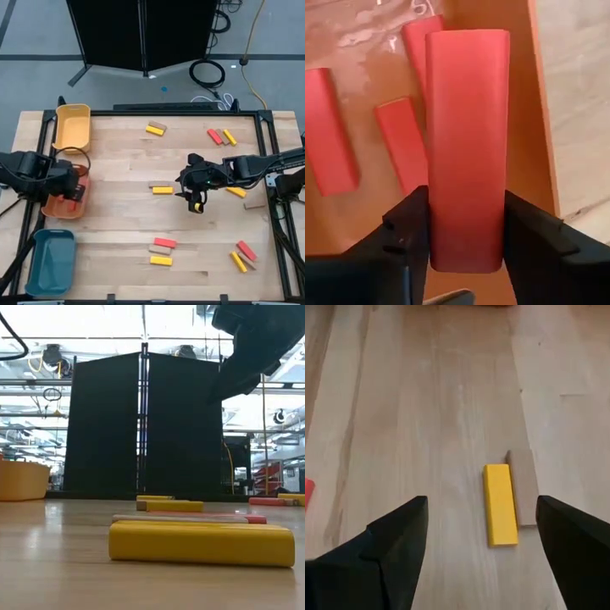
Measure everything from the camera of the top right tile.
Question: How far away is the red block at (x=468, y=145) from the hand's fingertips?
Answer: Estimated at 3.5 cm.

